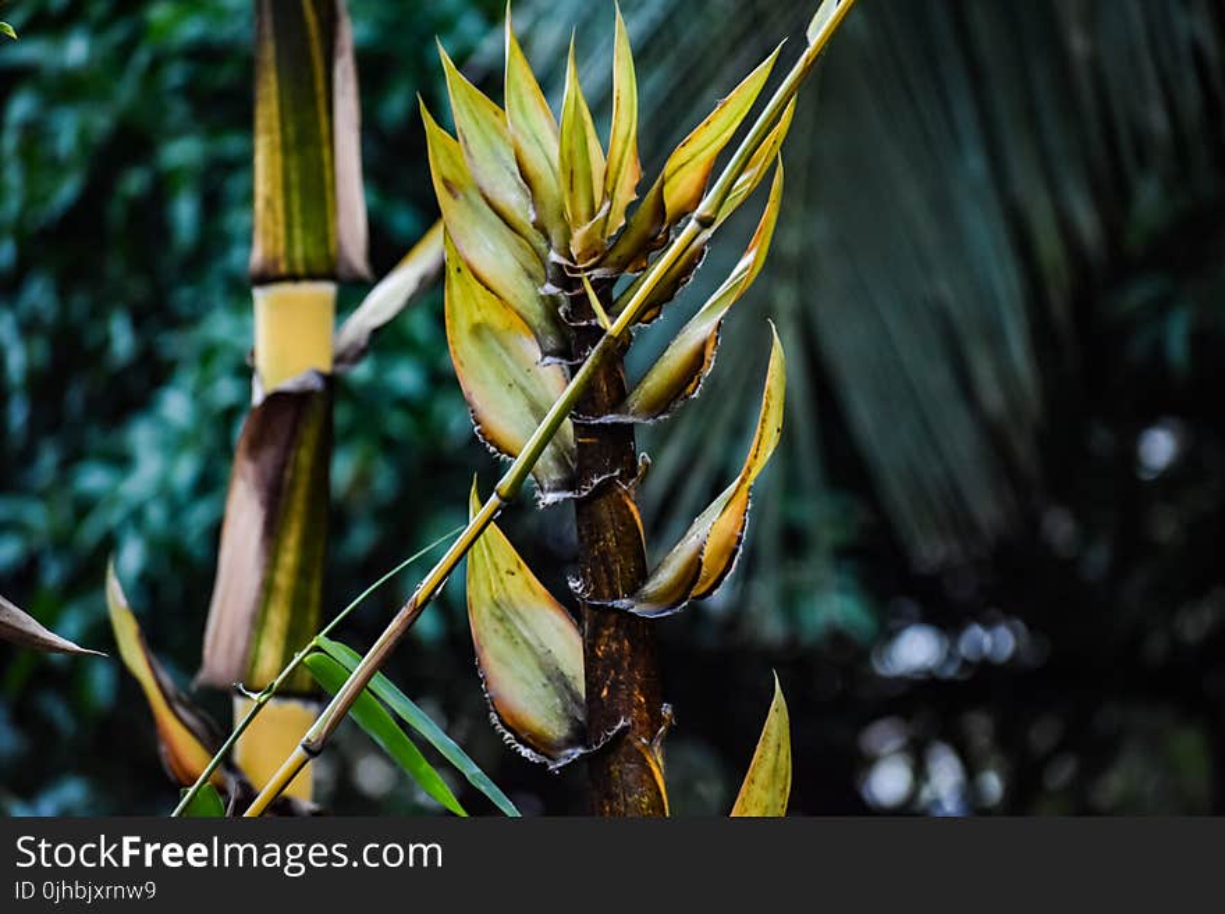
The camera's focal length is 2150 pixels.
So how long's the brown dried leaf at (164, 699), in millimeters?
Approximately 253 millimeters
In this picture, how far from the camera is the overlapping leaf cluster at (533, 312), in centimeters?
Approximately 178.1 centimeters
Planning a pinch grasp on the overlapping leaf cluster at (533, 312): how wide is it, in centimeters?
Approximately 26.9 centimeters
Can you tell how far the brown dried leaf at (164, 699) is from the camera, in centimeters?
Approximately 221.4 centimeters
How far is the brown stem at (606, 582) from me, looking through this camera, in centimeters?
Approximately 173.5 centimeters
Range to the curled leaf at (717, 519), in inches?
Approximately 67.3 inches
